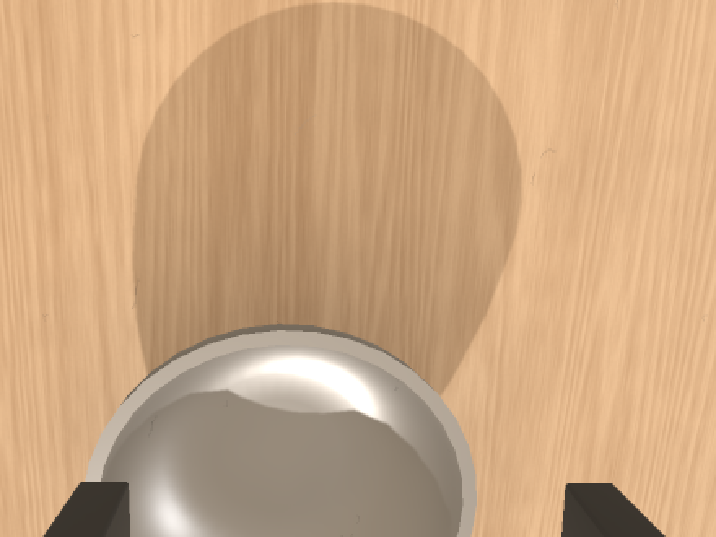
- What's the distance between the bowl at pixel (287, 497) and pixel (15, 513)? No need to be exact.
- 7 cm
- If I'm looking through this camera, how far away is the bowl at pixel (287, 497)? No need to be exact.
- 19 cm
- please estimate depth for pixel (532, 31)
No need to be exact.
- 17 cm
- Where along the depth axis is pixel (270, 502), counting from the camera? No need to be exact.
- 19 cm
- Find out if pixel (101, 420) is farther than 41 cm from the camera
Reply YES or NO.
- NO
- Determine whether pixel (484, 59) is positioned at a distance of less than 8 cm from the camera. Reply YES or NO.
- NO
